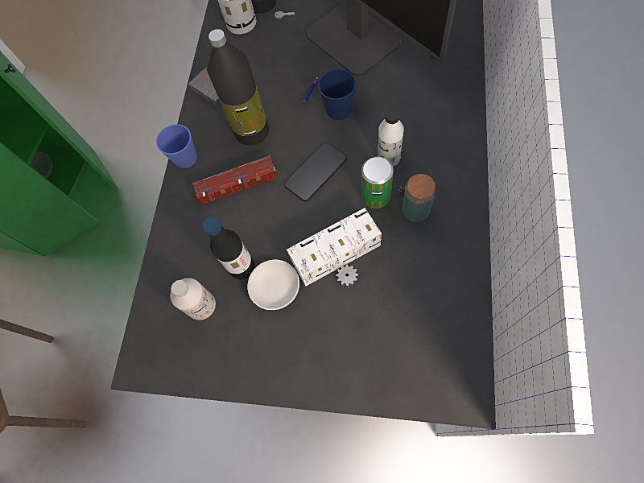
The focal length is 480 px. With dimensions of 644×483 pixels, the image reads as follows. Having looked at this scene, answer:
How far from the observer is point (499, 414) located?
889mm

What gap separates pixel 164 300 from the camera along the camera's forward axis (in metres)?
1.061

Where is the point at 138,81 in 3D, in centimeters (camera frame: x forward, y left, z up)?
(242.3, 92.4, 80.3)

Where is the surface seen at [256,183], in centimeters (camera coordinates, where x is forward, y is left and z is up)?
(114.6, 15.6, 13.7)

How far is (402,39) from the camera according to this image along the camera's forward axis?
1.281 meters

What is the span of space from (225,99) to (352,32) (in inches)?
18.04

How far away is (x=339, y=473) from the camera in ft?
5.495

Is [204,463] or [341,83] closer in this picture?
[341,83]

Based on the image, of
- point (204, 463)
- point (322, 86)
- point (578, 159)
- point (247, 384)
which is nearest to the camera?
point (247, 384)

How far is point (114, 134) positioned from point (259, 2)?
4.237 ft

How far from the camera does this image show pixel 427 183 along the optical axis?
3.227 feet

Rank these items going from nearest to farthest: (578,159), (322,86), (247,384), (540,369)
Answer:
(540,369) < (247,384) < (322,86) < (578,159)

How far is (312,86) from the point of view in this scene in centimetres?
123.5

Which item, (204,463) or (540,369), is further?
(204,463)

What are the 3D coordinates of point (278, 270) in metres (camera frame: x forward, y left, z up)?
(1.056, 0.094, -0.063)

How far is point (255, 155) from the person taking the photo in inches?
46.58

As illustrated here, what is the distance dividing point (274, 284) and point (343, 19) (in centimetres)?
76.2

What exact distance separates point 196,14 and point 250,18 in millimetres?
1474

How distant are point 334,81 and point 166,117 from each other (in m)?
1.407

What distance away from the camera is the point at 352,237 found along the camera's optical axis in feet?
3.286

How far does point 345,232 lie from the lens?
3.306 ft

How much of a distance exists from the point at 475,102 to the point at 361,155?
1.031 ft

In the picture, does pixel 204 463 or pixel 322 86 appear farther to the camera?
pixel 204 463
